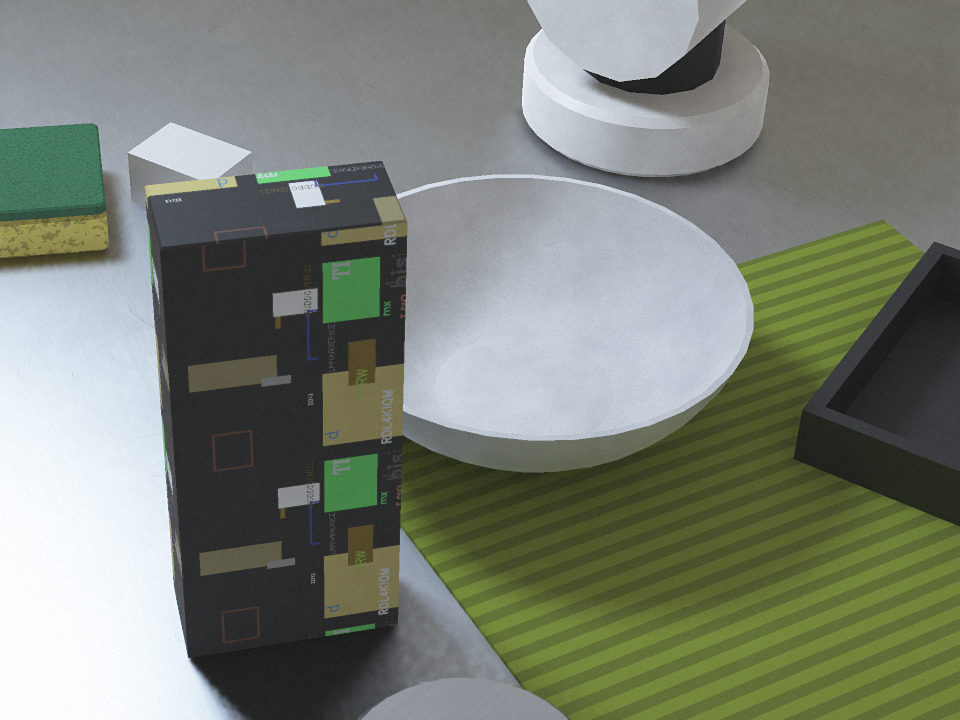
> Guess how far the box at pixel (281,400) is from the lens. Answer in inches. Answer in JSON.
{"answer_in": 26.7}
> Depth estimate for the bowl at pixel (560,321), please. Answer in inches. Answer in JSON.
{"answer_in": 35.5}
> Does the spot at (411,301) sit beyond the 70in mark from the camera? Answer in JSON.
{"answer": false}
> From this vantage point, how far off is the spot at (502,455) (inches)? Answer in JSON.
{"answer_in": 30.5}
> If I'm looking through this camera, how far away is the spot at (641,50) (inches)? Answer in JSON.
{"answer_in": 38.4}
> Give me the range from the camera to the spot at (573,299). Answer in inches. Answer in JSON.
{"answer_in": 35.6}
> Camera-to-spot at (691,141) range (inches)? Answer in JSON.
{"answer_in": 39.4}
